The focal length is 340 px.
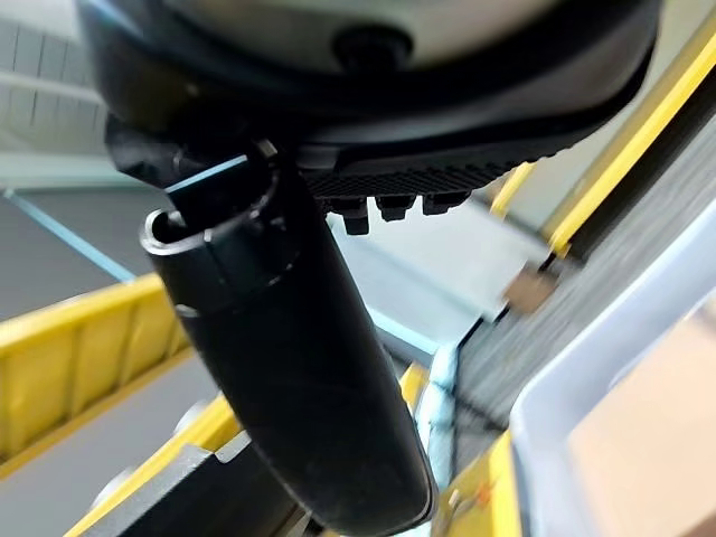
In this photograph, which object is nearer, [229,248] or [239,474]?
[229,248]

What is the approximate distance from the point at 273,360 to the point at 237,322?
0.01 meters

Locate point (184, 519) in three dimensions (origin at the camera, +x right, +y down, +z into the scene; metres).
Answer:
(-0.064, 0.090, 0.127)

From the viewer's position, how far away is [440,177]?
0.08m

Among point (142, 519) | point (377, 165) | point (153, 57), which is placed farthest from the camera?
point (142, 519)

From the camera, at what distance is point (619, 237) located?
150.7cm

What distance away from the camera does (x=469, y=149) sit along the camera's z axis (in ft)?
0.21

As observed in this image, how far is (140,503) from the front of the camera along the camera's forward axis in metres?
0.12

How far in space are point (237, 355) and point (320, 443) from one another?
31 millimetres

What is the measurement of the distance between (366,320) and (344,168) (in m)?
0.04

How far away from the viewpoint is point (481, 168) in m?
0.07

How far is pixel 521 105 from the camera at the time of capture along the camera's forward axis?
55 millimetres

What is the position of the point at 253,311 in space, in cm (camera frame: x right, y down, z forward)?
(-2.0, 0.6, 6.5)

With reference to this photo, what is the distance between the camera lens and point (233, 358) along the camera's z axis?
6.8 cm

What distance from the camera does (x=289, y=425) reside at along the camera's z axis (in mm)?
77

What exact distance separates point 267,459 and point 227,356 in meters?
0.03

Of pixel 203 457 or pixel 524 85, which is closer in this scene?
pixel 524 85

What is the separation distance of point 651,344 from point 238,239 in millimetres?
705

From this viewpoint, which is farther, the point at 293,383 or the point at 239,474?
the point at 239,474

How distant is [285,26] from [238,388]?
0.208ft

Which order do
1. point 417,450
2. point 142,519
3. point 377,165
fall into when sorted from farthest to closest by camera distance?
point 142,519, point 417,450, point 377,165

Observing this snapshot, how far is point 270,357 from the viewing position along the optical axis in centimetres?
6.9

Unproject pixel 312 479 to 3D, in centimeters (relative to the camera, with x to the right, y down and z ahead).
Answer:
(-1.1, 5.0, 8.5)
